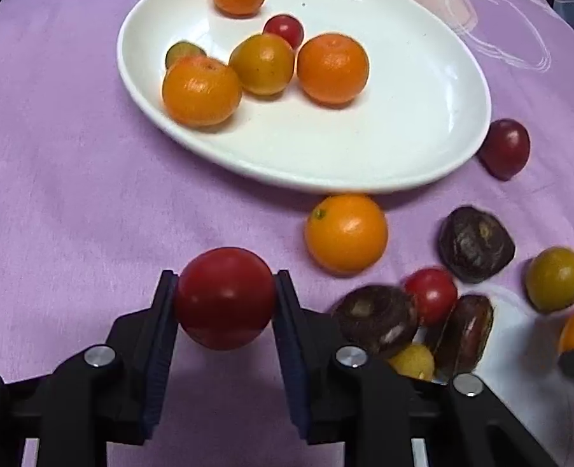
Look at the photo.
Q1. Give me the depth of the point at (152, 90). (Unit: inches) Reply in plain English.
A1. The point at (152, 90) sits about 8.2 in away.

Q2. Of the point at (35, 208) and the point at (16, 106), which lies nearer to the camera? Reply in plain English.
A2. The point at (35, 208) is the nearer one.

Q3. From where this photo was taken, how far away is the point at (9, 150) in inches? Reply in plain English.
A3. I'd estimate 7.3 in.

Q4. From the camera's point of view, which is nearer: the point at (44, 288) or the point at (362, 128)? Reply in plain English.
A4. The point at (44, 288) is the nearer one.

